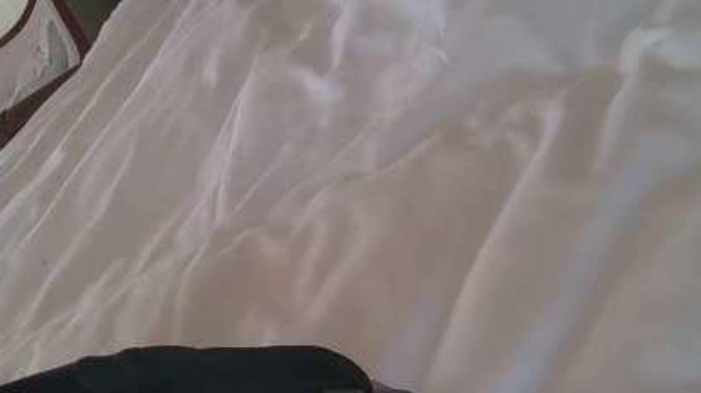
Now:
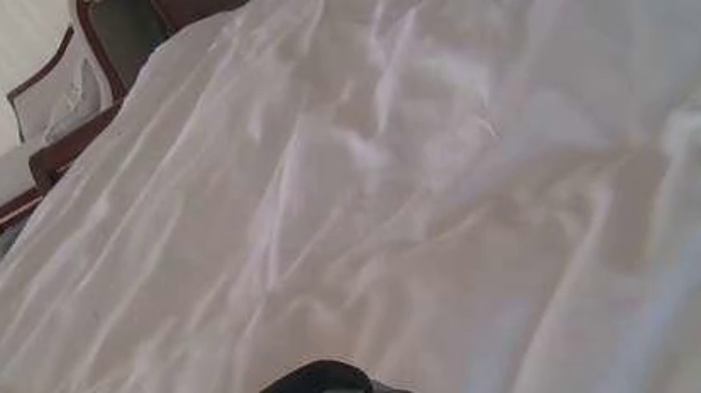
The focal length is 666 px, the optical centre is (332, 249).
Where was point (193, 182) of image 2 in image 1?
[147, 127]
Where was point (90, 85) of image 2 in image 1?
[57, 48]
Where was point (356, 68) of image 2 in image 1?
[315, 9]
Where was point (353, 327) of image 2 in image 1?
[297, 257]
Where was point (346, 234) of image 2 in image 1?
[296, 169]
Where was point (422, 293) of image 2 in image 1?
[368, 220]
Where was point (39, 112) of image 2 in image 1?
[5, 77]
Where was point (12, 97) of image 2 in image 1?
out of view
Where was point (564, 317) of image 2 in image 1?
[509, 234]
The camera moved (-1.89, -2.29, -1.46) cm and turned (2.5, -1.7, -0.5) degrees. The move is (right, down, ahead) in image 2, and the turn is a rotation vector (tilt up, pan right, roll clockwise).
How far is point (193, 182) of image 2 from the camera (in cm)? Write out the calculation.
In image 1: (147, 127)
Lens distortion: small
Without the rotation = (147, 127) rotated by (-2.5, 1.7, 0.5) degrees = (170, 156)
Parallax in y = 156 - 182 = -26 px
Pixels from centre = 156 - 249 = -93 px
Depth = (focal length × move down - pixels from centre × move ahead) / parallax = (666 × (-2.29) - (-93) × (-1.46)) / (-26) = (-1525.14 - 135.78) / (-26) = -1660.92 / (-26) = 63.9 cm
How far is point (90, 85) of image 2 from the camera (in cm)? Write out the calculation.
In image 1: (57, 48)
Lens distortion: small
Without the rotation = (57, 48) rotated by (-2.5, 1.7, 0.5) degrees = (85, 79)
Parallax in y = 79 - 85 = -6 px, too small to triangulate
Depth ≈ 287.7 cm
